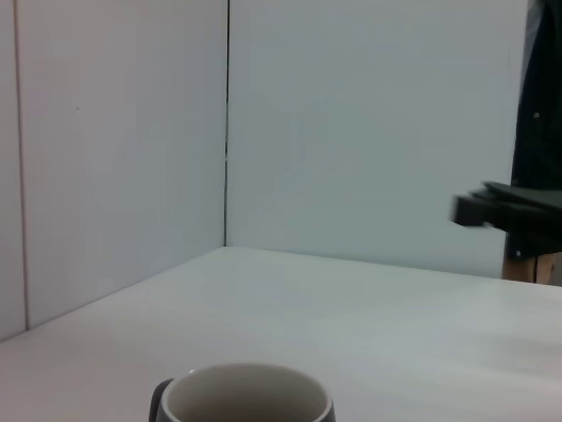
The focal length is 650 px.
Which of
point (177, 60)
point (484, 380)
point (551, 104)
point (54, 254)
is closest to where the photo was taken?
point (484, 380)

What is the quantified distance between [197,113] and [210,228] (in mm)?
175

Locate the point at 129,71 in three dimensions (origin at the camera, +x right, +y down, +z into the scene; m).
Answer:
(-0.167, -0.153, 0.713)

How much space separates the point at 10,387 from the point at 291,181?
525 mm

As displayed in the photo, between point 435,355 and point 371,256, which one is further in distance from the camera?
point 371,256

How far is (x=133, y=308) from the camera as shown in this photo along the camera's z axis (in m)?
0.70

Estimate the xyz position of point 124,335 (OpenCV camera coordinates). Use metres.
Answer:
(-0.149, 0.119, 0.617)

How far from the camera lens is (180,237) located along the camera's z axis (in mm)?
866

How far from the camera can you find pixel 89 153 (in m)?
0.67

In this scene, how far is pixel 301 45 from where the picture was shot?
89.6 centimetres

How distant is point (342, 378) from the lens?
1.742 feet

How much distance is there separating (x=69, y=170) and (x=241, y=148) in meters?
0.35

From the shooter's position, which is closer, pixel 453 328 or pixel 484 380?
pixel 484 380

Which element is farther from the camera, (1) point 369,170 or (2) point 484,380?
(1) point 369,170

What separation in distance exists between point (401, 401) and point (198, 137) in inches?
19.59

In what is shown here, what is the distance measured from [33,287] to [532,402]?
0.45m

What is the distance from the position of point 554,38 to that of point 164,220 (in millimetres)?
875

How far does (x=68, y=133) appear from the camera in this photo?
63.4cm

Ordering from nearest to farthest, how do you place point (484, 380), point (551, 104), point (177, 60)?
point (484, 380) < point (177, 60) < point (551, 104)

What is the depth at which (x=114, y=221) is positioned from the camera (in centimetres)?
72.2

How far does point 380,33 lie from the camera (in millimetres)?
856

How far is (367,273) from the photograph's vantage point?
0.86 m

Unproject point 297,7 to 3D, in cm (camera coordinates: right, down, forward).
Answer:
(2.3, -27.7, 88.8)
